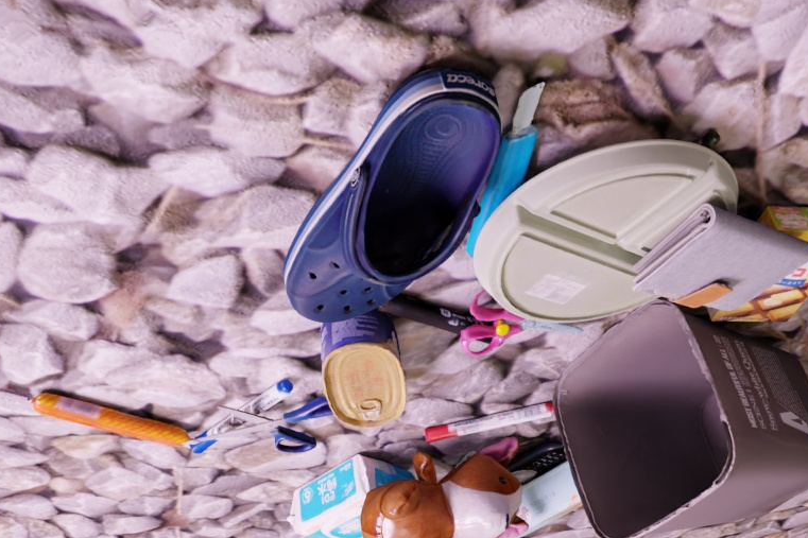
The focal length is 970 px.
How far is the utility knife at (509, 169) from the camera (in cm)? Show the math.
Opposite edges: (531, 87), (471, 256)
Actual size across the line of sight ≈ 13.8 cm
Size in pixels = √((531 − 471)² + (256 − 87)²) = 179 px
Distance = focal length × actual size ÷ size in pixels = 970 × 13.8 ÷ 179 = 74.8 cm
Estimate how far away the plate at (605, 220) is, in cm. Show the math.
Opposite edges: (485, 292), (732, 168)
Actual size across the line of sight ≈ 22.9 cm
Size in pixels = √((732 − 485)² + (292 − 168)²) = 276 px
Distance = focal length × actual size ÷ size in pixels = 970 × 22.9 ÷ 276 = 80.5 cm
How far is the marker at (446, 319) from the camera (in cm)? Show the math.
Opposite edges: (388, 301), (496, 333)
Actual size across the line of sight ≈ 10.3 cm
Size in pixels = √((496 − 388)² + (333 − 301)²) = 113 px
Distance = focal length × actual size ÷ size in pixels = 970 × 10.3 ÷ 113 = 88.4 cm
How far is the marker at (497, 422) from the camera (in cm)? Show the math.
Opposite edges: (425, 437), (554, 409)
Actual size across the line of sight ≈ 14.6 cm
Size in pixels = √((554 − 425)² + (437 − 409)²) = 132 px
Distance = focal length × actual size ÷ size in pixels = 970 × 14.6 ÷ 132 = 107.3 cm
